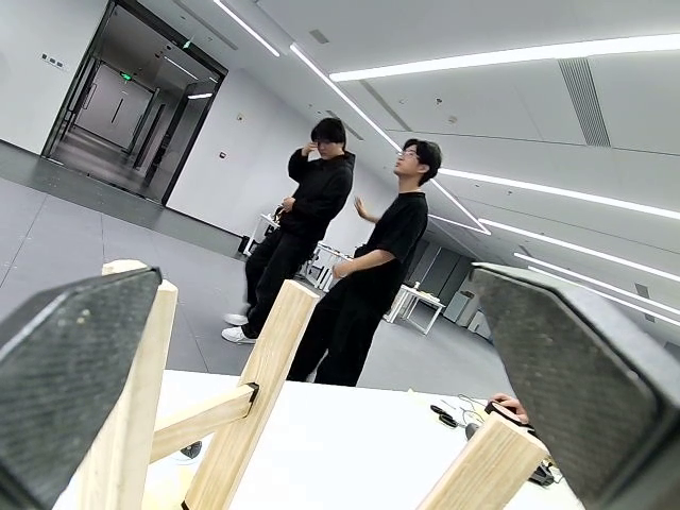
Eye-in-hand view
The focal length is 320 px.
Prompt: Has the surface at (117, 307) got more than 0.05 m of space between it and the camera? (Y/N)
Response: Y.

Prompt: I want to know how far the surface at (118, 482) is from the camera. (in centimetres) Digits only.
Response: 13.7

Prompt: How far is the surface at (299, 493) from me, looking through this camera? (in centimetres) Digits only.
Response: 38.1

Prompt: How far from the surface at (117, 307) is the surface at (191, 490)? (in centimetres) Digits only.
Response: 28.4

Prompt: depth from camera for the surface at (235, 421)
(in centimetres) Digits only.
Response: 25.1

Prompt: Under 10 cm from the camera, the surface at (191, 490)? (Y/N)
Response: N.

